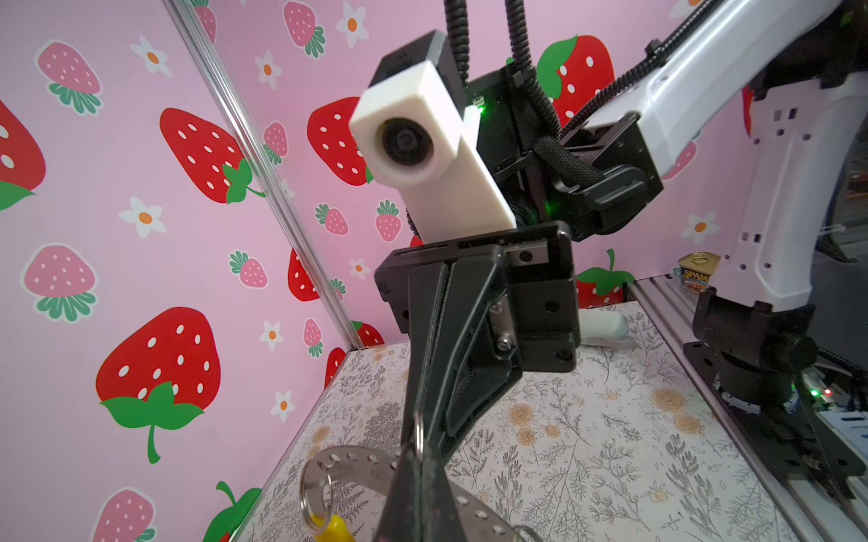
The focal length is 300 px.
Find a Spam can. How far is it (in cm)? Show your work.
Pixel: (697, 264)
Opposite edges: (687, 288), (703, 252)
Span in pixels = √((703 − 687)² + (288 − 252)²) = 39 px
Physical span ≈ 7.0 cm
Depth = focal length × physical span ÷ span in pixels = 300 × 7.0 ÷ 39 = 53.8 cm
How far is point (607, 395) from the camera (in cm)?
46.7
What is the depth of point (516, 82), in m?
0.177
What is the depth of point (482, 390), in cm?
13.9
